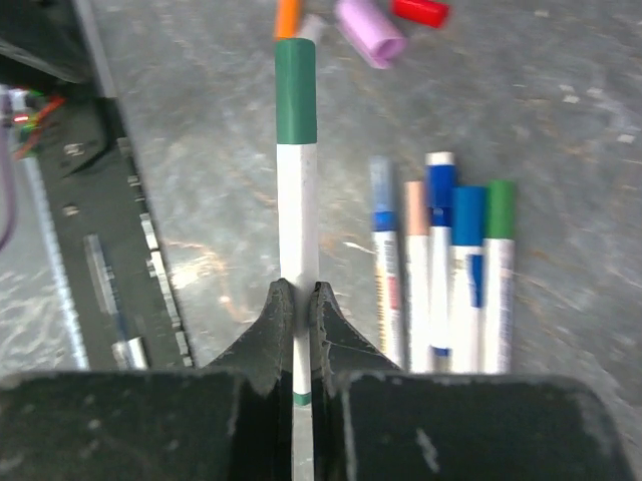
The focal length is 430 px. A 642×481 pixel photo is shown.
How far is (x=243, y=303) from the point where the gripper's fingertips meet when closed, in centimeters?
16.6

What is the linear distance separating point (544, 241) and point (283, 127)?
15.8 cm

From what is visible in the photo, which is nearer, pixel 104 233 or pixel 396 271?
pixel 396 271

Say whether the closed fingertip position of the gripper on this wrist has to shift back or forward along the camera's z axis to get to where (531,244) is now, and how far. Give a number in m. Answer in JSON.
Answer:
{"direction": "forward", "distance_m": 0.076}

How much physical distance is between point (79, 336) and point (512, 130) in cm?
37.7

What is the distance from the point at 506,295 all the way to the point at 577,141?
0.274 ft

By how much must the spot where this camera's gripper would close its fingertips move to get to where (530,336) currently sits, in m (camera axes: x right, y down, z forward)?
(0.114, 0.032, 0.077)

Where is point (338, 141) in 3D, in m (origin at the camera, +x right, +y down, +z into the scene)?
(0.011, -0.062, 0.272)

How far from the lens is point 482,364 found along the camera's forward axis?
23.0cm

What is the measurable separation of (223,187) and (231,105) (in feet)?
0.193

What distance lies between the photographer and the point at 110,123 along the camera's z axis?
0.359m

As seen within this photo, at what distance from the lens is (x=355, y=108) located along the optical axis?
0.877 ft

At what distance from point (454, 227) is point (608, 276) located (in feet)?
0.245

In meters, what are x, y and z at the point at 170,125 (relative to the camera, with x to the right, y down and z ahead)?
(-0.118, -0.089, 0.334)

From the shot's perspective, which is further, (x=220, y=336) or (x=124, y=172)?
(x=124, y=172)

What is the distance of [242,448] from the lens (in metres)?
0.038

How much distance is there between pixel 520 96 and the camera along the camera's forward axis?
0.227 m

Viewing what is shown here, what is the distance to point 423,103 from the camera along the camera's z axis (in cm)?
24.9

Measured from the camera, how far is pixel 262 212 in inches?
11.70

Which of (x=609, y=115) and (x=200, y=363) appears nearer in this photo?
(x=609, y=115)

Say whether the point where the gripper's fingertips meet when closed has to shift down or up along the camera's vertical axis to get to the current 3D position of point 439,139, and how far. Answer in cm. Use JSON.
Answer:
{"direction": "up", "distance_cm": 7.4}

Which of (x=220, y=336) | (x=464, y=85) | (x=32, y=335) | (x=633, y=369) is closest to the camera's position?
(x=633, y=369)

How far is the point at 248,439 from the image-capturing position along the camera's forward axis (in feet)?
0.135

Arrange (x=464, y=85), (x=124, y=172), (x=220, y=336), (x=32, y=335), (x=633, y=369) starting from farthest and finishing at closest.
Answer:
(x=32, y=335), (x=124, y=172), (x=220, y=336), (x=464, y=85), (x=633, y=369)

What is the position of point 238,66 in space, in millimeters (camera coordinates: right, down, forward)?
(-59, -123, 305)

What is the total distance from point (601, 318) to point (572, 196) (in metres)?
0.061

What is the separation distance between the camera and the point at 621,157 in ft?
0.685
